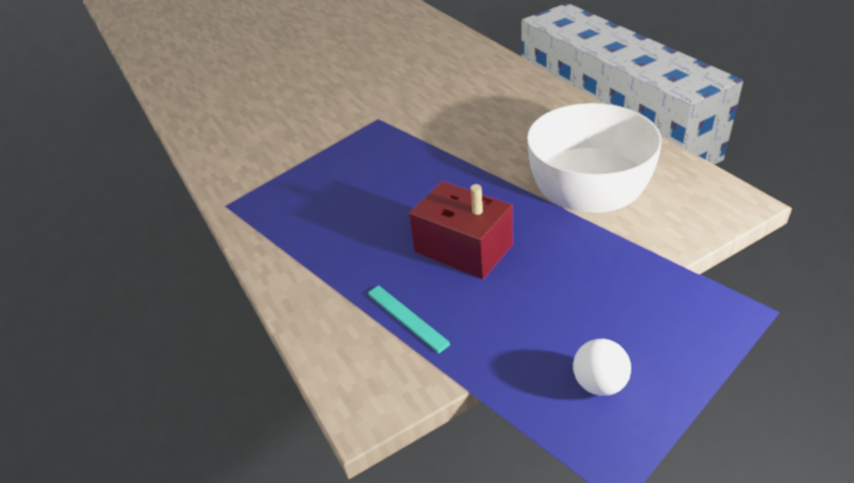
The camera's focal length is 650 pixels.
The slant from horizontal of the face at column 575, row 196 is 78 degrees.
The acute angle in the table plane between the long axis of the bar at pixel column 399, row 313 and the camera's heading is 37 degrees.
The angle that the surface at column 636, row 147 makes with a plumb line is 15 degrees.
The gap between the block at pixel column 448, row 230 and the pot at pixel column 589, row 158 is 88 mm.
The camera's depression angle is 41 degrees.
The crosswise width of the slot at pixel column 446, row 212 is 12 mm.
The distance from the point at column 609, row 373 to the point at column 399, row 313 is 261 mm.
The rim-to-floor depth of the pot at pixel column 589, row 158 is 69 mm.
